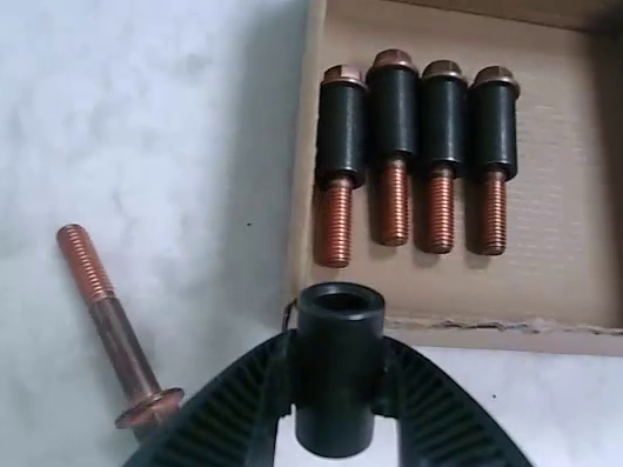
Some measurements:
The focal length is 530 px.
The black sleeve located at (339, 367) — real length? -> 4.3cm
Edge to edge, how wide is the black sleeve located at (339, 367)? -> 2.3cm
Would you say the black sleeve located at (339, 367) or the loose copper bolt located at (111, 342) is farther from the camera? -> The loose copper bolt
